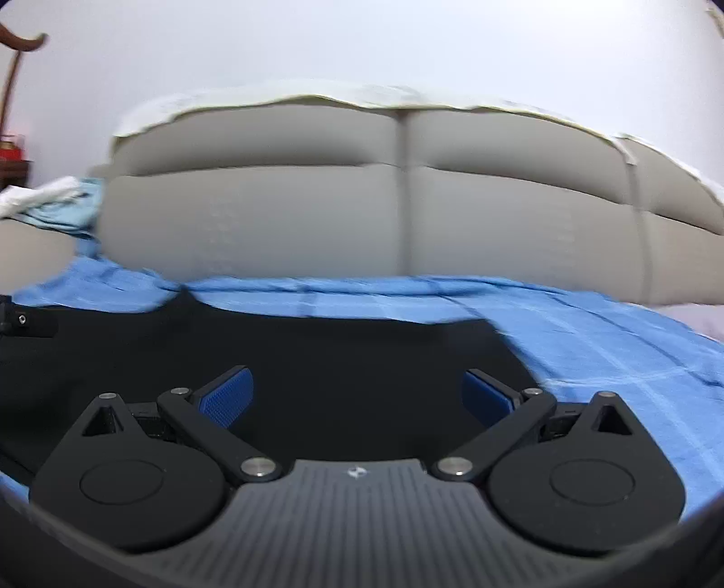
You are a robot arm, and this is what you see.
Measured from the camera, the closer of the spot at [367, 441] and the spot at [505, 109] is the spot at [367, 441].
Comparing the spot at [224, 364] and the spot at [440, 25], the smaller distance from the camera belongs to the spot at [224, 364].
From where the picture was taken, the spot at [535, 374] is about 25 centimeters away.
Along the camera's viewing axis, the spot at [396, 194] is 63 centimeters out.
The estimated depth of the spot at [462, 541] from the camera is 4 centimeters.
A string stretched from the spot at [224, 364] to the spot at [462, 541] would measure 24 centimeters.
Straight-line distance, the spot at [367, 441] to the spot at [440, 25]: 95 centimeters.
